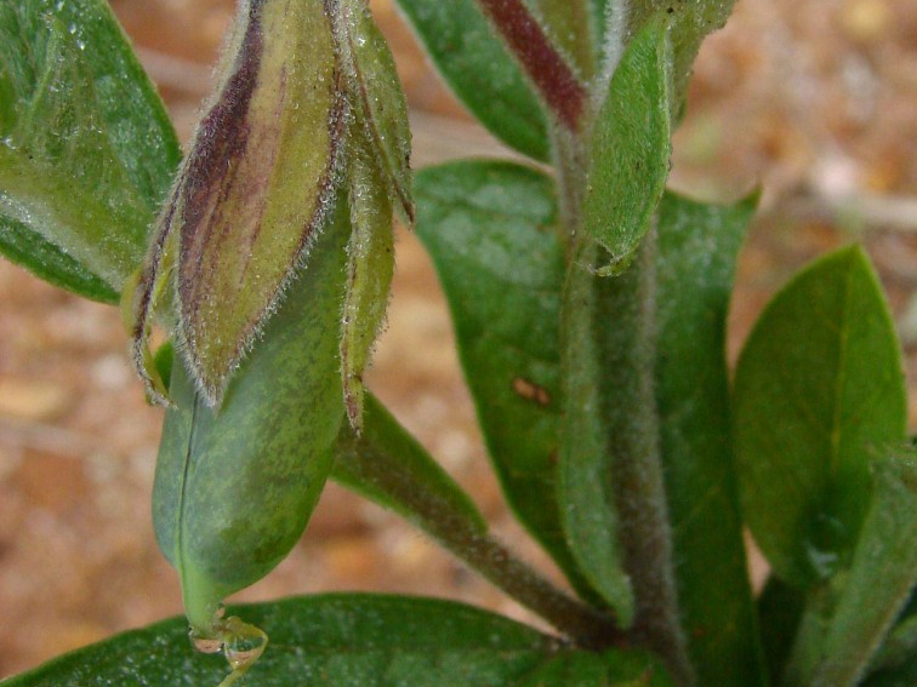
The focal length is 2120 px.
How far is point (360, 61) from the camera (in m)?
0.113
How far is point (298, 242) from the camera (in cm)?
11.3
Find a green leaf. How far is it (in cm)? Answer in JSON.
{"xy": [707, 464], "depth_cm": 15.6}
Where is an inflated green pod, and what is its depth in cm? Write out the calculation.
Location: (254, 442)
Edge pixels: (192, 625), (345, 206)
Apparent span = √((345 - 192)² + (625 - 206)²) = 446 px
True span ≈ 2.4 cm
Distance = focal length × true span / apparent span = 2120 × 2.4 / 446 = 11.4 cm
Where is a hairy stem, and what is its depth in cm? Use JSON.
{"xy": [898, 549], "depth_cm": 13.7}
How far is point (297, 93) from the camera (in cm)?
11.2
